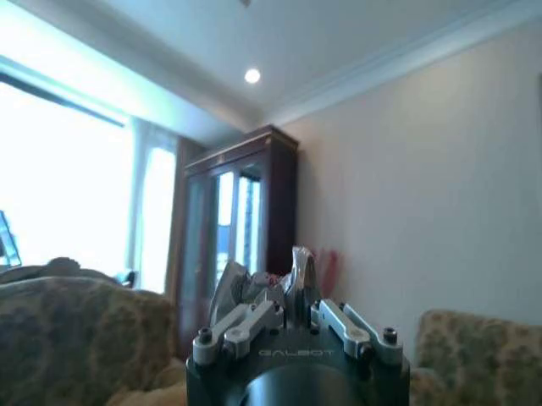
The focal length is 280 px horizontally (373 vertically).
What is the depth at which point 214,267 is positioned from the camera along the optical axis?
275.1cm

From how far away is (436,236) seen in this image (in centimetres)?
181.9

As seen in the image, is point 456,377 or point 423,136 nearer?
point 456,377

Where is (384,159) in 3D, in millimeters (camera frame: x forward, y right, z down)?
(2128, 862, -270)

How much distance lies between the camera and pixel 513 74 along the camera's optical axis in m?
1.646

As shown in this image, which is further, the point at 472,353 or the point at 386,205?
the point at 386,205

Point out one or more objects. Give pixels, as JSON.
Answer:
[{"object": "tall cabinet", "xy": [241, 229]}, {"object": "crumpled silvery wrapper", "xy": [264, 292]}]

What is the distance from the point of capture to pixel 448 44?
1904mm

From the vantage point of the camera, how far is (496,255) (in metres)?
1.597

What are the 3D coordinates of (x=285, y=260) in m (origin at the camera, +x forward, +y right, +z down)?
(2.493, 0.113, 0.371)

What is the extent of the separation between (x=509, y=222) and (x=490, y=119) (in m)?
0.485

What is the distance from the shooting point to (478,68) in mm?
1777

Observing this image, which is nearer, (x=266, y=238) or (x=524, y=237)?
(x=524, y=237)

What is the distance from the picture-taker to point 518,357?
1248 mm

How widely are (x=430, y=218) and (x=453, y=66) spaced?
80.0 cm

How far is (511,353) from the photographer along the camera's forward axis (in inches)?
49.79

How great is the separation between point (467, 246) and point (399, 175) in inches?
22.11

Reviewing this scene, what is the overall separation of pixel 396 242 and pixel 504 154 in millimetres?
737
